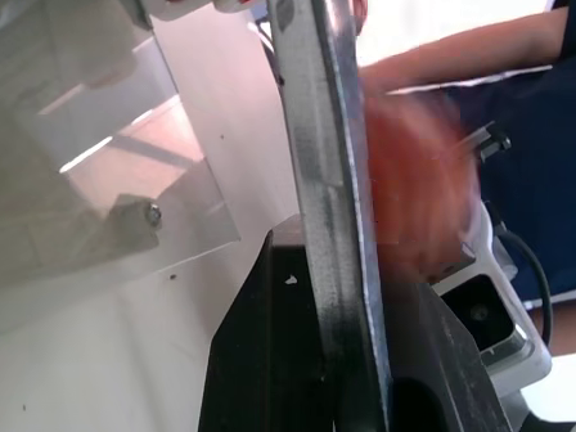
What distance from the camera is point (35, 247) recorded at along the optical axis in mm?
182

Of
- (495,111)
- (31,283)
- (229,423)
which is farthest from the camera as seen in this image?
(495,111)

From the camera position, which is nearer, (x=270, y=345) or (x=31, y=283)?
(x=270, y=345)

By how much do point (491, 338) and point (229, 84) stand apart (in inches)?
13.41

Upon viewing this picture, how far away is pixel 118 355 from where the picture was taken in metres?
0.21

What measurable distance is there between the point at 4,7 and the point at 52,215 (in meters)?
0.09

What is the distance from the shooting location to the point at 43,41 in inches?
8.66

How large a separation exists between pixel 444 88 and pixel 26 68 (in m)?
0.73

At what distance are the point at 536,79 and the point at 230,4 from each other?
658 mm

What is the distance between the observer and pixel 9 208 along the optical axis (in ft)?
0.57

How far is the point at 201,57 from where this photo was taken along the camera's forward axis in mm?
411

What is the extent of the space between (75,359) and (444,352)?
0.528ft

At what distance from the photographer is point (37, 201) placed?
190 millimetres

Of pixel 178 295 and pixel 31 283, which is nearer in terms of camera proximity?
pixel 31 283

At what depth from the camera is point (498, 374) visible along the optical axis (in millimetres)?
211

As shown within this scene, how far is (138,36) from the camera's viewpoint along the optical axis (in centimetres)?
31.0

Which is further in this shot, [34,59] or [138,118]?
[138,118]

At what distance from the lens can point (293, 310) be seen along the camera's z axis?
0.07 metres

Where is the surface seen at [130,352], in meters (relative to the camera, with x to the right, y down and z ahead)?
(-0.068, 0.059, 0.220)

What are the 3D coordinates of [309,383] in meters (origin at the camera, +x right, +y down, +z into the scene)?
(0.003, 0.020, 0.063)

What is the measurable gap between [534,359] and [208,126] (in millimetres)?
267

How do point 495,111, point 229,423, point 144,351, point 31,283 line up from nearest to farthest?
point 229,423 < point 31,283 < point 144,351 < point 495,111

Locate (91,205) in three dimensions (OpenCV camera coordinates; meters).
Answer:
(-0.087, -0.005, 0.221)
